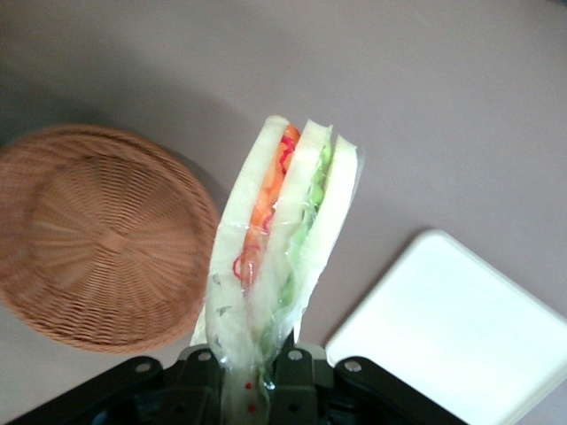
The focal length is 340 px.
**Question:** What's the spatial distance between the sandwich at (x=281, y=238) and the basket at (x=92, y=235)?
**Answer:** They're about 39.6 cm apart.

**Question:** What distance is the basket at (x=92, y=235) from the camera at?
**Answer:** Somewhere near 43.8 cm.

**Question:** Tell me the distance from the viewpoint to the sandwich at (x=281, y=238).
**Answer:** About 12.8 cm from the camera.

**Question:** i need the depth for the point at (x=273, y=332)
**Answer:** About 11.8 cm.

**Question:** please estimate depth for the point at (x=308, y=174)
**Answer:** Roughly 14.1 cm from the viewpoint.

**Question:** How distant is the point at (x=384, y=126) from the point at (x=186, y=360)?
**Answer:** Around 39.2 cm.

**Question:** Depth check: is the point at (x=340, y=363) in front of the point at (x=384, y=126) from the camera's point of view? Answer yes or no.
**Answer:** yes

